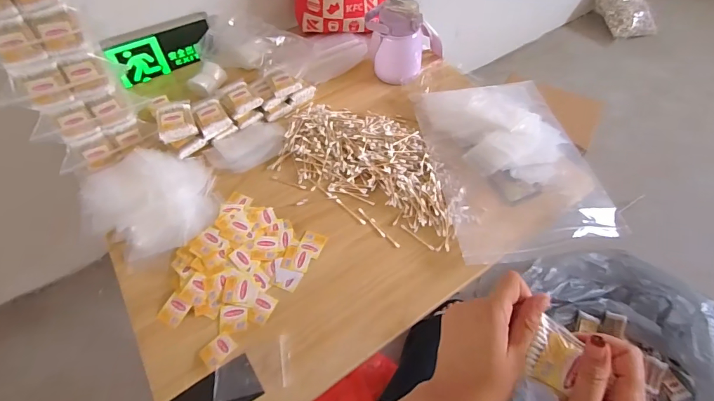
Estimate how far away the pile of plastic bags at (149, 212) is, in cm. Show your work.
Endpoints: (80, 203), (218, 203)
True size ≈ 23.3 cm
Size in the image = 218 − 80 = 138 px
Focal length ≈ 420 px
Distance = focal length × true size ÷ size in the image = 420 × 23.3 ÷ 138 = 70.9 cm
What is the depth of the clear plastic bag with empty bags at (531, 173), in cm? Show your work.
Endpoints: (492, 86), (546, 253)
True size ≈ 33.0 cm
Size in the image = √((546 − 492)² + (253 − 86)²) = 176 px
Distance = focal length × true size ÷ size in the image = 420 × 33.0 ÷ 176 = 78.8 cm
